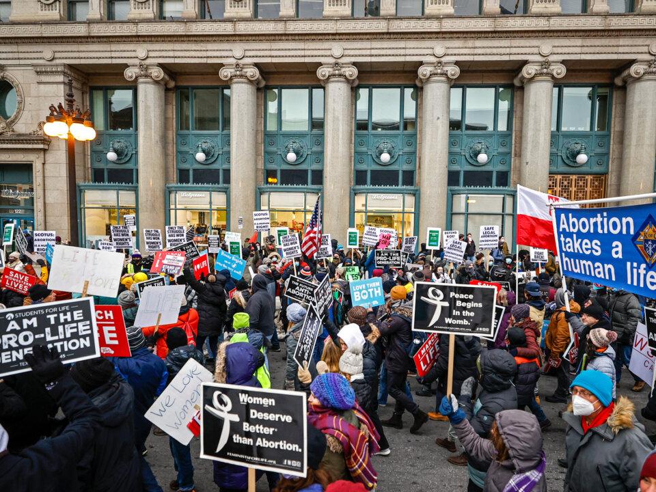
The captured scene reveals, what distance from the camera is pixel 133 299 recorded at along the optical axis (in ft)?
22.5

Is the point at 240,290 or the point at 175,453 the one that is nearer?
the point at 175,453

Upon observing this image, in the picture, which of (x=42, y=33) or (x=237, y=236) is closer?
(x=237, y=236)

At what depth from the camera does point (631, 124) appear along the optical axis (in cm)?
2150

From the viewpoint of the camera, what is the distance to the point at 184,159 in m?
24.9

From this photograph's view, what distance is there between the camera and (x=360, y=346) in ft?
16.1

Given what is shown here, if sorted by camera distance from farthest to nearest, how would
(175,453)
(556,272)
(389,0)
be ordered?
(389,0)
(556,272)
(175,453)

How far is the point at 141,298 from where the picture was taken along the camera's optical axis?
588 centimetres

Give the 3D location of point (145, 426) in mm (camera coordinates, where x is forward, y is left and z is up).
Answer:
(4815, 2095, -2079)

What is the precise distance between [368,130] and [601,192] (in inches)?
528

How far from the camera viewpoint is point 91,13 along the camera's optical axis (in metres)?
22.6

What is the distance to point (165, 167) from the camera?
2434 centimetres

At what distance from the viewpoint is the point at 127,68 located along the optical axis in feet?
75.6

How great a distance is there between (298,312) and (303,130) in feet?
63.6

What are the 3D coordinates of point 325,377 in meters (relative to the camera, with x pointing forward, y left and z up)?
(3.40, 0.02, -1.07)

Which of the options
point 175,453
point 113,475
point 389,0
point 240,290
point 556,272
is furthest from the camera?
point 389,0

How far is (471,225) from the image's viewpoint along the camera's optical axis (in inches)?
928

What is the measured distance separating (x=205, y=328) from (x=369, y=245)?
9.55 meters

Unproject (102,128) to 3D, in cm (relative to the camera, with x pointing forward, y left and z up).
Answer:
(2494, 1347, 698)

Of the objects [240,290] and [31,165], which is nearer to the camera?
[240,290]

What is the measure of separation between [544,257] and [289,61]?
16.3 m

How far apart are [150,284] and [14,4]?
24306 mm

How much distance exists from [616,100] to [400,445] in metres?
24.4
